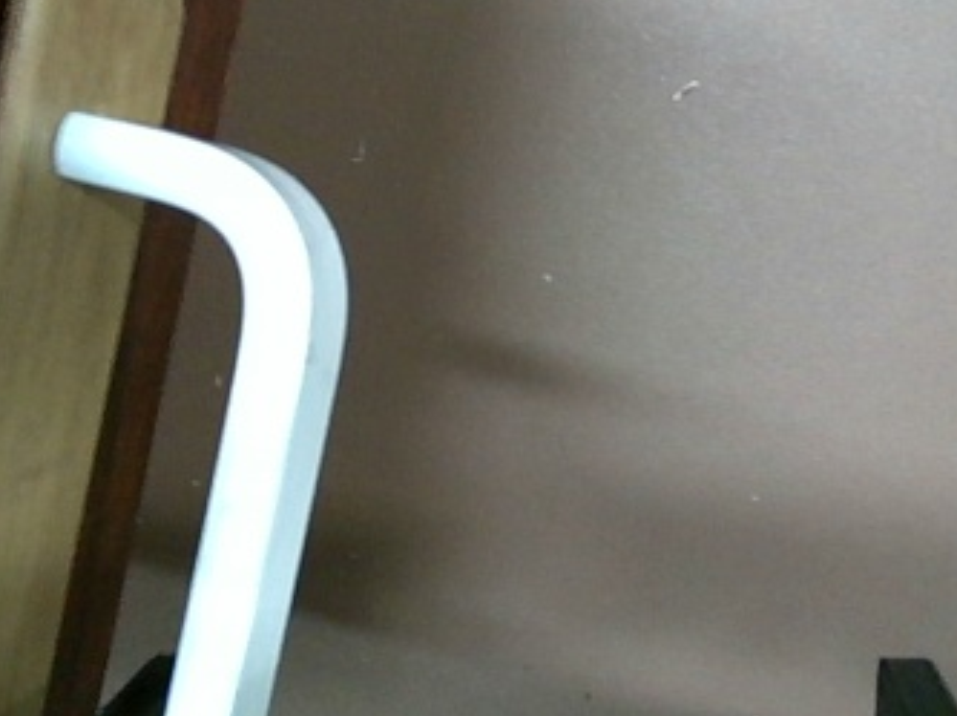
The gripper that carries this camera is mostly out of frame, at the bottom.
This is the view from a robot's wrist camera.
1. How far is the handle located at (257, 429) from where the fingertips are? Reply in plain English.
75mm away.
